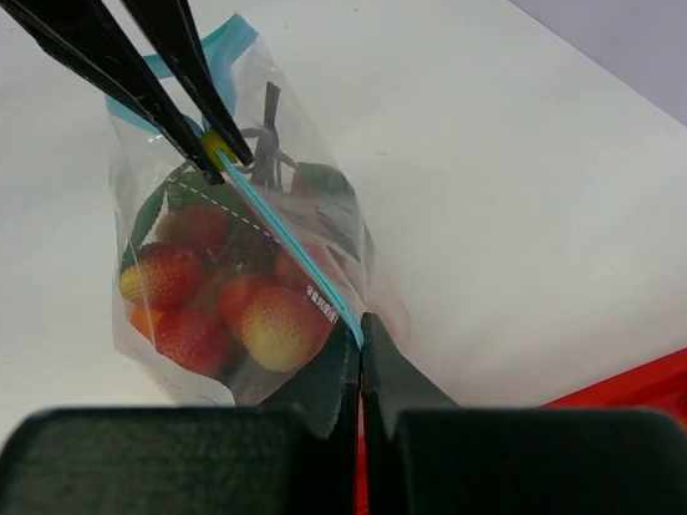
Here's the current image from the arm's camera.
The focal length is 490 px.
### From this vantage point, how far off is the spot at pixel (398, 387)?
8.7 centimeters

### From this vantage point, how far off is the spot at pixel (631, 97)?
53.5 centimeters

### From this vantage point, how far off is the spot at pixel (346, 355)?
10.5 centimeters

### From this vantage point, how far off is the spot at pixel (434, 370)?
37.0 centimeters

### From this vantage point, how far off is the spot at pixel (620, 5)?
50.9 centimeters

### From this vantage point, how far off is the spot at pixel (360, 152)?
48.0 centimeters

